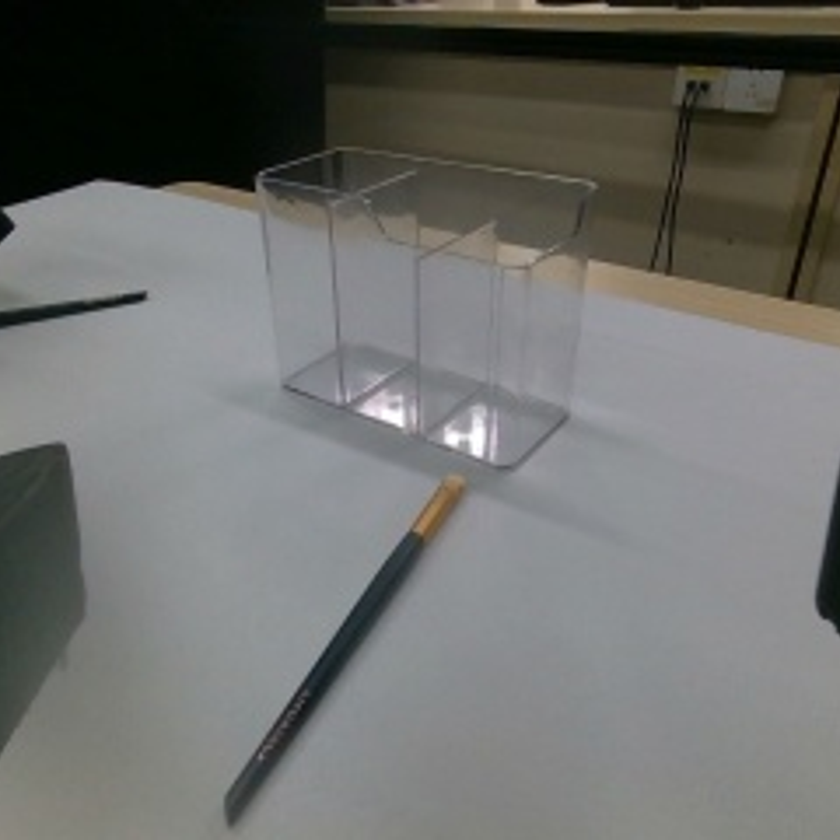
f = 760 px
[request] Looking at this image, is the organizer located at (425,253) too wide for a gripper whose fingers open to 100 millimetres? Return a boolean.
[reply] true
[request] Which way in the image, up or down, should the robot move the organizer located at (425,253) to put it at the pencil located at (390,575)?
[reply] down
